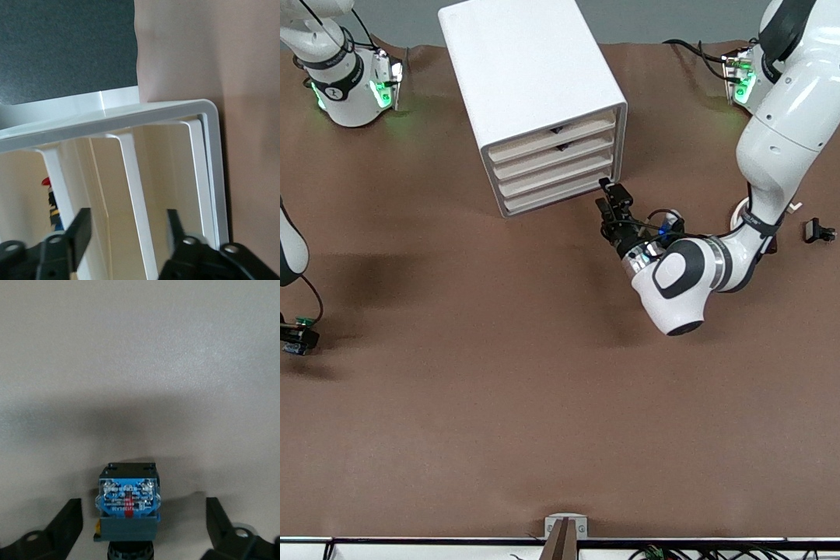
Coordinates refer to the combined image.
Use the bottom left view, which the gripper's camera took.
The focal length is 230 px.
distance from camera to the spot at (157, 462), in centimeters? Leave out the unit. 15.3
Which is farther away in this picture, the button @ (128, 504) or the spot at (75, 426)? spot at (75, 426)
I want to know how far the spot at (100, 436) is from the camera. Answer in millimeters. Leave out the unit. 153
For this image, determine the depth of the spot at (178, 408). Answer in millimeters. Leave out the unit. 148
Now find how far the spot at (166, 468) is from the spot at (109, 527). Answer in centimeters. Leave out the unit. 5.1
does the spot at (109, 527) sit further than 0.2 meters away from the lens no
